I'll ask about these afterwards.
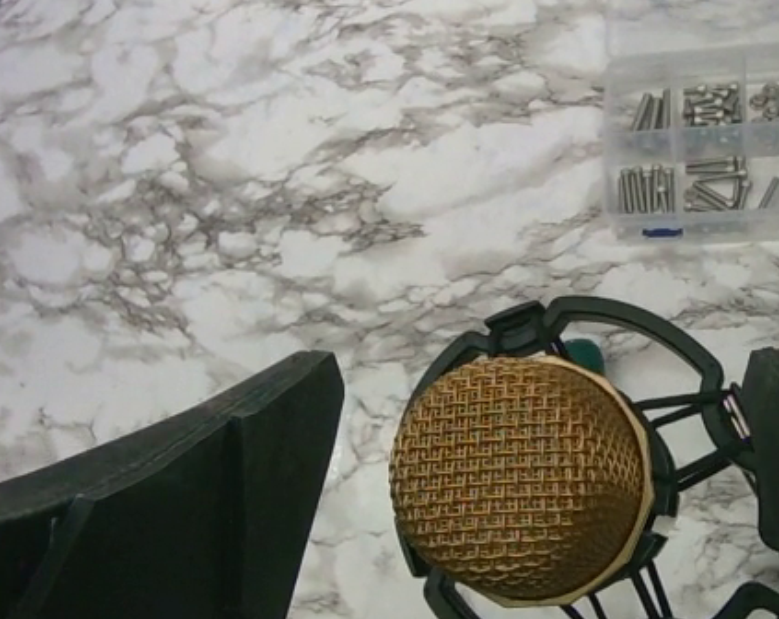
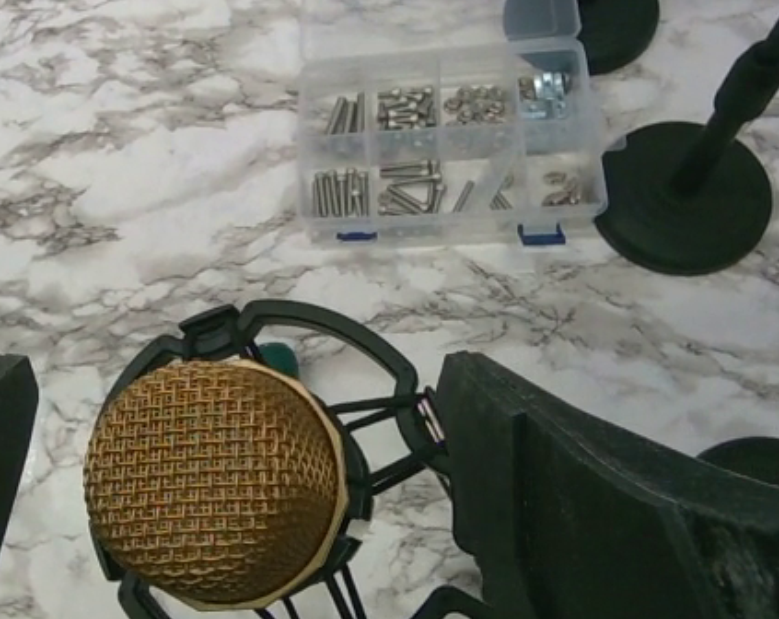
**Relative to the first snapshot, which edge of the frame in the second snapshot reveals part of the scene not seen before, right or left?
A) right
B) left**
A)

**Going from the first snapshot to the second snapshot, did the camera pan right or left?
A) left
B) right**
B)

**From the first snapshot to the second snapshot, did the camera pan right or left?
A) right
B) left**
A)

